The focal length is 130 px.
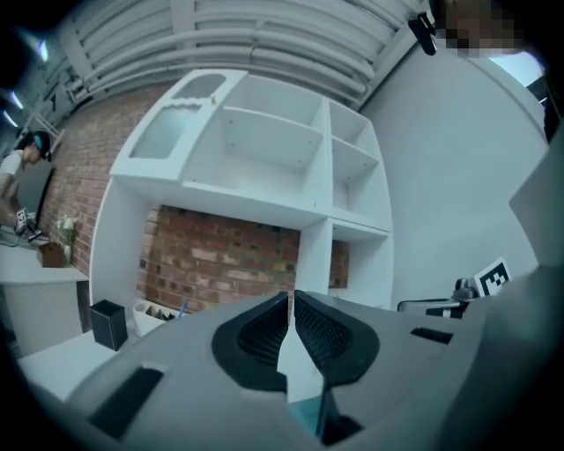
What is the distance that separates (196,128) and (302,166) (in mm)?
475

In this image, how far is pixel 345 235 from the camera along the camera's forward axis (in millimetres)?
487

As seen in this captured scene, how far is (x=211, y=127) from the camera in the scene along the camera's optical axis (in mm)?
334

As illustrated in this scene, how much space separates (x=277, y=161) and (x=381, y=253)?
23.71 inches

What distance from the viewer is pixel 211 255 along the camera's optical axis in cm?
53.0

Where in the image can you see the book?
(304, 413)

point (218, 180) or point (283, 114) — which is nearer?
point (218, 180)

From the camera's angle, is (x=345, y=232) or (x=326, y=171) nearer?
(x=326, y=171)

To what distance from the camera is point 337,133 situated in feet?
2.223

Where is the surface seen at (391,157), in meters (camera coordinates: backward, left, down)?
(-0.744, -0.755, -0.493)

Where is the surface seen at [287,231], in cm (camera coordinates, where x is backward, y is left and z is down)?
(-63.5, -0.9, 2.4)

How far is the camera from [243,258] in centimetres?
56.3

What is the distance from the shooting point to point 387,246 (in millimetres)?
415

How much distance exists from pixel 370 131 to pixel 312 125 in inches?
12.19

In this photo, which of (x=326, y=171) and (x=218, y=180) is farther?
(x=218, y=180)

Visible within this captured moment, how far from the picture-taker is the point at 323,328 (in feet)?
0.223

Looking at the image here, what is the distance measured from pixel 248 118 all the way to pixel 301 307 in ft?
1.817

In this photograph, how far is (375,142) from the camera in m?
0.523
